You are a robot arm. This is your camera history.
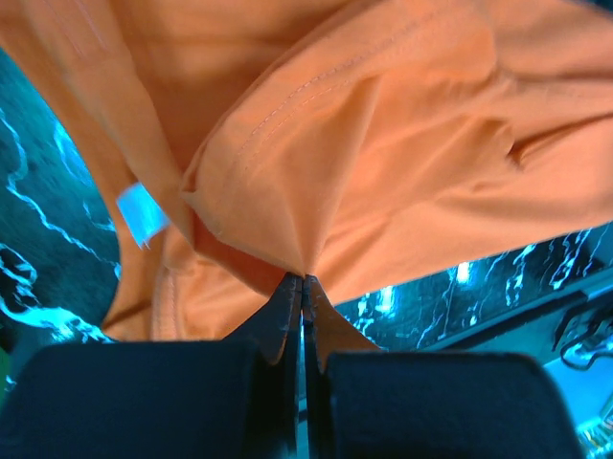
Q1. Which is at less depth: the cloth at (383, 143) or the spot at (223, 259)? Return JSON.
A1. {"value": "spot at (223, 259)"}

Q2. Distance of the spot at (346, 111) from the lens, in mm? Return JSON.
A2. {"value_mm": 158}

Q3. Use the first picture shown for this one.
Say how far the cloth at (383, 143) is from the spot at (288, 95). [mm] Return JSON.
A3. {"value_mm": 70}

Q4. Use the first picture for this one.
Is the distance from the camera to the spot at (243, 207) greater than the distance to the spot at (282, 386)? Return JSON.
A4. {"value": true}

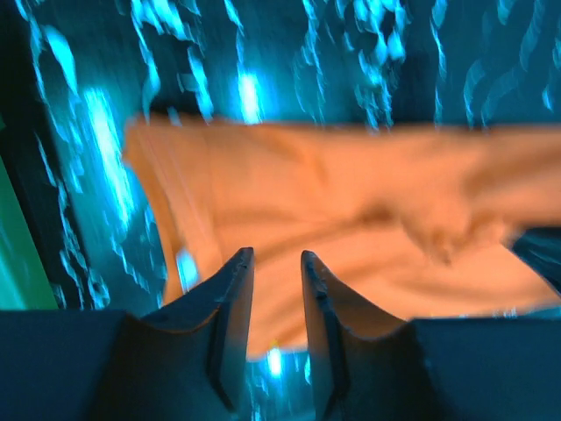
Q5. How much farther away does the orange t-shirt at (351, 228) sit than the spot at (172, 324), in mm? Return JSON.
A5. {"value_mm": 192}

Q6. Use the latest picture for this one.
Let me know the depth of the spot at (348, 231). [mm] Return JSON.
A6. {"value_mm": 261}

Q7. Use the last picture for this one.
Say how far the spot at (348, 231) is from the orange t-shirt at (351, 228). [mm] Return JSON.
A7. {"value_mm": 3}

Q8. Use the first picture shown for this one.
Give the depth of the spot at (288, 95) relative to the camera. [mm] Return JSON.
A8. {"value_mm": 141}

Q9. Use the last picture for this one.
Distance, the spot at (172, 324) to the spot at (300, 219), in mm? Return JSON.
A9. {"value_mm": 182}

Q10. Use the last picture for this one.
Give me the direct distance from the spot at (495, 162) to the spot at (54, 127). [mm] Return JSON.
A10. {"value_mm": 315}

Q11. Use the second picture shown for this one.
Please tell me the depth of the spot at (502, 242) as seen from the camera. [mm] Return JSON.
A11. {"value_mm": 311}

